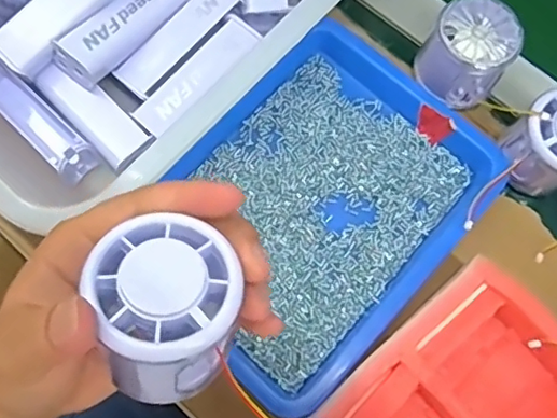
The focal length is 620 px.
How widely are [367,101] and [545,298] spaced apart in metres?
0.175

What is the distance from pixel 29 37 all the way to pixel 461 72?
280 millimetres

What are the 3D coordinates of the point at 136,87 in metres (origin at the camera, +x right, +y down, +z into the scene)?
(-0.095, -0.081, 0.412)

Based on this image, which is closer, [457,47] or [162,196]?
[162,196]

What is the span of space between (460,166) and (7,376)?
0.305m

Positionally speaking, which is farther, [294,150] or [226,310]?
[294,150]

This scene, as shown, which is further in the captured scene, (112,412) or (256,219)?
(112,412)

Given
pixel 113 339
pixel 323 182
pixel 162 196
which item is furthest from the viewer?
pixel 323 182

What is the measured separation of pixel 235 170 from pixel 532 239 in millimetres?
203

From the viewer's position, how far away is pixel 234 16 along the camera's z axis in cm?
42.6

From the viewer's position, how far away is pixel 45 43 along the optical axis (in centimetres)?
39.7

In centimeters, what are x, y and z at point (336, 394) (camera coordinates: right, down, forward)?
(3.2, 10.3, 35.6)

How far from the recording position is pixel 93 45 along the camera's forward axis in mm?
398

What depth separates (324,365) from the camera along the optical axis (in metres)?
0.383

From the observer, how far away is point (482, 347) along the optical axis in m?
0.385

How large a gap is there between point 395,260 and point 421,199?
0.148 ft

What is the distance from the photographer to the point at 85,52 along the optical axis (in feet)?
1.297

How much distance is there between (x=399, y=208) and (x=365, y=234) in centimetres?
2.9

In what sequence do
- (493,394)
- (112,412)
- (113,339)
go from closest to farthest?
(113,339)
(493,394)
(112,412)

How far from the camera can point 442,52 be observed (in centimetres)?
40.5

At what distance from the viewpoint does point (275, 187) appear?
16.46 inches

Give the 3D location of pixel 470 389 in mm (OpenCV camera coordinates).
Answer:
(115, 108, 384)

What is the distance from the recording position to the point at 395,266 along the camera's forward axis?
15.98 inches
